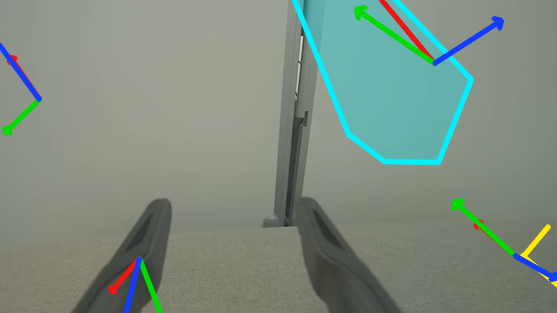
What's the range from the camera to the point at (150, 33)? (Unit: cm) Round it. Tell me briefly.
Roughly 63 centimetres from the viewpoint.
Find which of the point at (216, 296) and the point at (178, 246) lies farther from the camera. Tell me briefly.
It's the point at (178, 246).
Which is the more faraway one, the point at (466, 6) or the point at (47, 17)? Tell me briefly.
The point at (466, 6) is more distant.
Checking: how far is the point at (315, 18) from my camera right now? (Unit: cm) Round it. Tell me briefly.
Roughly 69 centimetres from the viewpoint.
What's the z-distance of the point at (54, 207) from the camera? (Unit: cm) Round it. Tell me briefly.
I'd say 70 centimetres.
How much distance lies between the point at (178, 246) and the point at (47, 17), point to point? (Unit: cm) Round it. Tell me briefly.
It's about 54 centimetres.
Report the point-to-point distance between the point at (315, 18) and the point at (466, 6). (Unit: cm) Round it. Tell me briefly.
Looks like 33 centimetres.
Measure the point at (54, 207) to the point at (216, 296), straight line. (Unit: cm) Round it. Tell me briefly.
It's about 61 centimetres.
